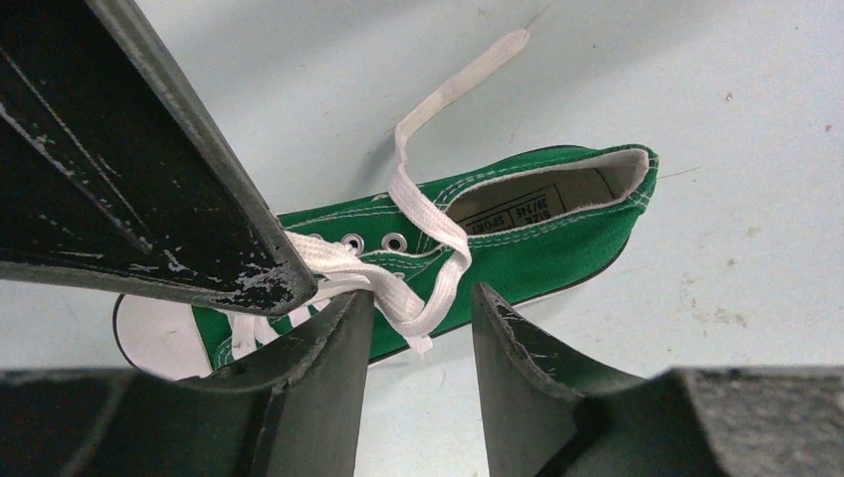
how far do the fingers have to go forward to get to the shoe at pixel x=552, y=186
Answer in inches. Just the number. 2.2
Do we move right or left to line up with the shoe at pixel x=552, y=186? right
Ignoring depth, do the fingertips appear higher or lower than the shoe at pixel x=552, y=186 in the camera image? lower
